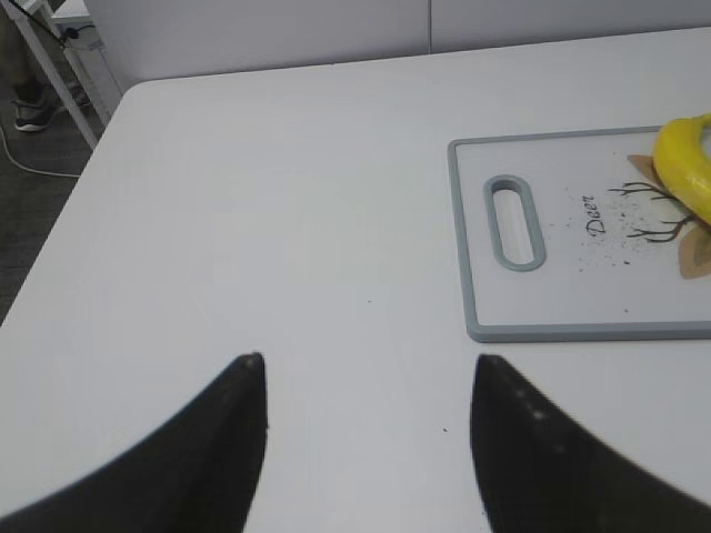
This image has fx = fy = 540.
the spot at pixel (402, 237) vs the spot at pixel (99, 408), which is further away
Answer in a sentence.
It would be the spot at pixel (402, 237).

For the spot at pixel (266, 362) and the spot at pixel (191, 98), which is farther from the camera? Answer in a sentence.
It would be the spot at pixel (191, 98).

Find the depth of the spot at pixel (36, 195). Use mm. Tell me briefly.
Roughly 1762 millimetres from the viewpoint.

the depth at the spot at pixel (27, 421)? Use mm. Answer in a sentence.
That's 397 millimetres.

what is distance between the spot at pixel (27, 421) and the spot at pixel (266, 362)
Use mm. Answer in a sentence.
That's roughly 175 millimetres.

